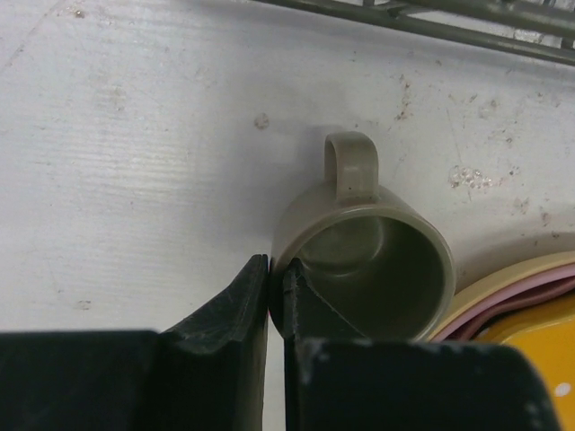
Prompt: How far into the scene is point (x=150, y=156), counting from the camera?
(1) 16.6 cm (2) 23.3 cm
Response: 1

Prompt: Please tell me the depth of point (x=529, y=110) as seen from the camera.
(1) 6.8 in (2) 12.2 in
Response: 1

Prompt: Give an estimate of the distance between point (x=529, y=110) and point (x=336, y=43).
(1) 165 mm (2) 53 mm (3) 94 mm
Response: 3

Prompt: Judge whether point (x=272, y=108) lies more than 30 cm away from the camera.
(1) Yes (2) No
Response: 2

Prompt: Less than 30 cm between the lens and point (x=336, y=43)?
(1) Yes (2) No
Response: 1

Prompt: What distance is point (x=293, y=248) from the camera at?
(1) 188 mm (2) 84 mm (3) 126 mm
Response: 3

